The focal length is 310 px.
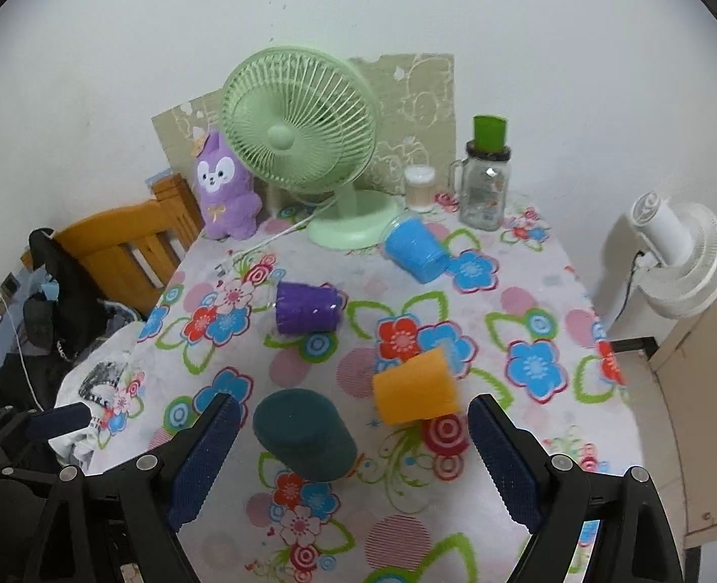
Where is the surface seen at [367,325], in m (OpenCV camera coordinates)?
(0.011, 0.043, 0.386)

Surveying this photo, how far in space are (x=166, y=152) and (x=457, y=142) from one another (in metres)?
0.604

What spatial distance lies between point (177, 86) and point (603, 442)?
86.1cm

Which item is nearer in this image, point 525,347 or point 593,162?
point 525,347

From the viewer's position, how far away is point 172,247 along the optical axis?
719 mm

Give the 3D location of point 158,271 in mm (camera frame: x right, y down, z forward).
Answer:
(-560, -64, 744)

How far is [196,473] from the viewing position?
71 mm

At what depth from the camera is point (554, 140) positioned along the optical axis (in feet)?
1.570

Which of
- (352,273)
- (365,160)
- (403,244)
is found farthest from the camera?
(352,273)

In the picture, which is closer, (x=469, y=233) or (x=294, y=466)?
(x=294, y=466)

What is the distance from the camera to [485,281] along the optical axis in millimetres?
409

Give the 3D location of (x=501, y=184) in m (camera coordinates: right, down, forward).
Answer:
(0.221, -0.167, 0.425)

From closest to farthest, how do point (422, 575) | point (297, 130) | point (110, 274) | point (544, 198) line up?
point (422, 575)
point (297, 130)
point (544, 198)
point (110, 274)

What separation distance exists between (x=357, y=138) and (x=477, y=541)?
434 millimetres

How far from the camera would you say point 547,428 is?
10.03 inches

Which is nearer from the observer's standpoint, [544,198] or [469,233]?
[469,233]

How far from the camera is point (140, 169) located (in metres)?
0.559

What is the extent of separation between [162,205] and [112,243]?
0.268 meters

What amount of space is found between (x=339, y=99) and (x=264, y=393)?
34.2 cm

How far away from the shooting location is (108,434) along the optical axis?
30.4 cm

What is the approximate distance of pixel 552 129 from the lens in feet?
1.519

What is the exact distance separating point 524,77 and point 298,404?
61.3 centimetres

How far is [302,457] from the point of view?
0.196m
